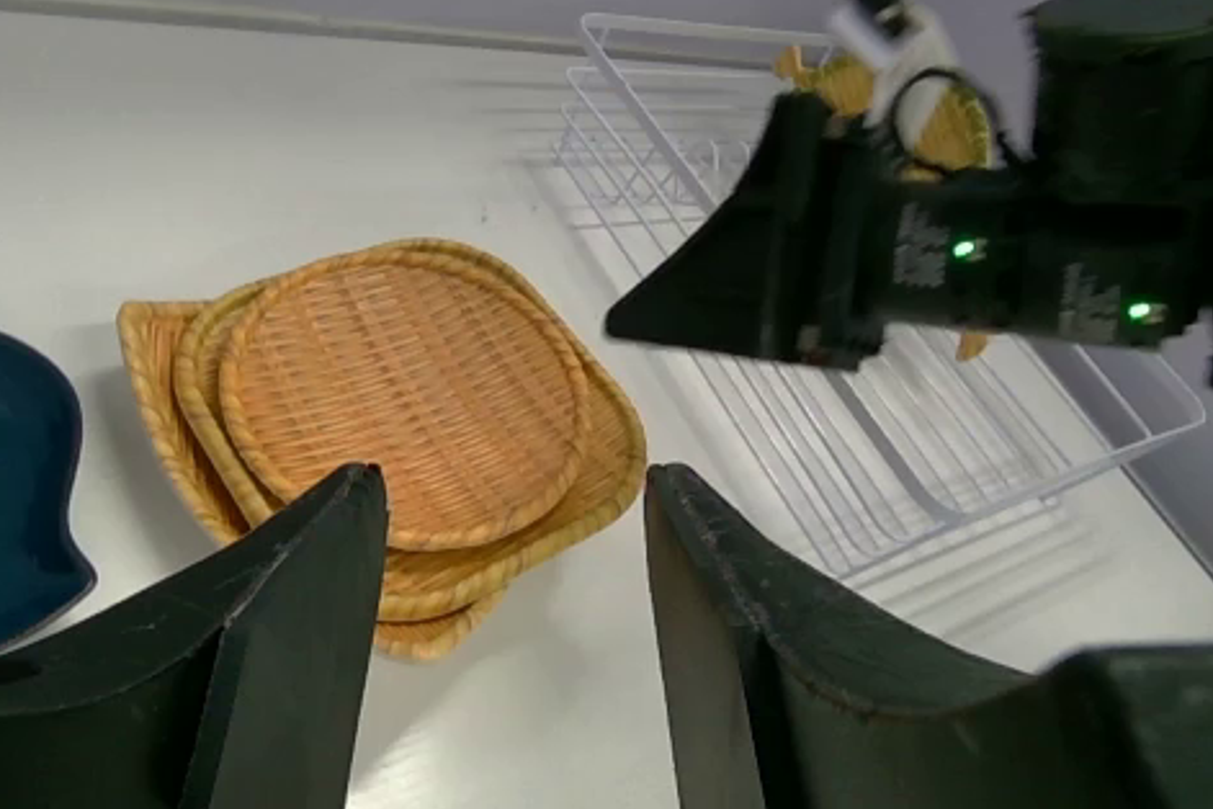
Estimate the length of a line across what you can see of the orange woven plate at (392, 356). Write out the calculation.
True span ≈ 17.2 cm
Edge pixels: (238, 322), (581, 464)
Span in the image = √((581 - 238)² + (464 - 322)²) = 371 px
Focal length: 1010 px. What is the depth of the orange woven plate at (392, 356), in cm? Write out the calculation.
Depth = focal length × true span / span in the image = 1010 × 17.2 / 371 = 46.8 cm
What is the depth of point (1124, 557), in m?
0.71
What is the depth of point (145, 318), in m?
0.46
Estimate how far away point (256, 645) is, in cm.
8.6
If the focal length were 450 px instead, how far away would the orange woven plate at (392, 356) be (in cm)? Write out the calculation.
Depth = focal length × true span / span in the image = 450 × 17.2 / 371 = 20.9 cm
